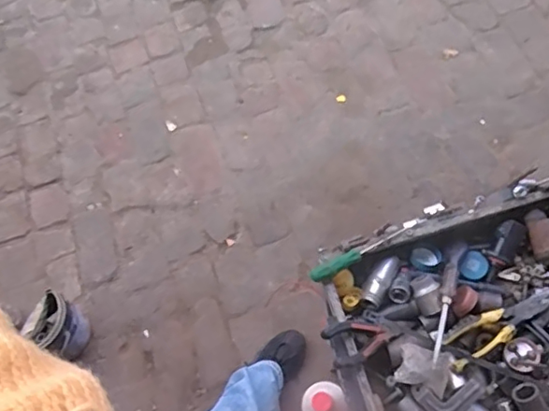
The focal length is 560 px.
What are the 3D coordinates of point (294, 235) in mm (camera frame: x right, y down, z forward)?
(53, 83, 1534)

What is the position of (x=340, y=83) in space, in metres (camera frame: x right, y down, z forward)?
(0.204, -0.374, 1.752)

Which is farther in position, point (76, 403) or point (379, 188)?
point (379, 188)

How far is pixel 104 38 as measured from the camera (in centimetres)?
185.7

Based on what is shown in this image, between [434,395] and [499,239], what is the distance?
0.724 feet

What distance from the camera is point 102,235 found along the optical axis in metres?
1.575

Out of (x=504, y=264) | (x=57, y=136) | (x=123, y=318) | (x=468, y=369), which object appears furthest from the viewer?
(x=57, y=136)

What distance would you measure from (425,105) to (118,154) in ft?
2.984

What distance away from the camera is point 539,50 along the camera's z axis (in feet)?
5.550

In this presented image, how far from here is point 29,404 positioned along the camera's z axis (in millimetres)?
228

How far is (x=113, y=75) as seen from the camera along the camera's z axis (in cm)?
180.2

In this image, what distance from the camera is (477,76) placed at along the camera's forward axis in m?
1.677

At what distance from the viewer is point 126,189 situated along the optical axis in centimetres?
161.1

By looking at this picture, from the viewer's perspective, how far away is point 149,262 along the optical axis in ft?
5.055

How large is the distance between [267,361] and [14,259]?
0.782m

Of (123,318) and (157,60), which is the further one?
(157,60)

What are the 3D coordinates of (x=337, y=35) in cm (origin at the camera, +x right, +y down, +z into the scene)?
(20.2, -54.7, 184.4)

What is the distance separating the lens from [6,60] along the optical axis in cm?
181.8

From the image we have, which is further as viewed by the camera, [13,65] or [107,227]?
[13,65]

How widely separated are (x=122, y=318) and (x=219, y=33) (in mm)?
993

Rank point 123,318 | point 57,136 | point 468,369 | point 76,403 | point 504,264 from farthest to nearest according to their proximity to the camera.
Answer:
point 57,136 > point 123,318 > point 504,264 > point 468,369 > point 76,403

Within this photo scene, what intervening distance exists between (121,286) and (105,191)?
290 millimetres

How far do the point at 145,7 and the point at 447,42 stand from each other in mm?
1007
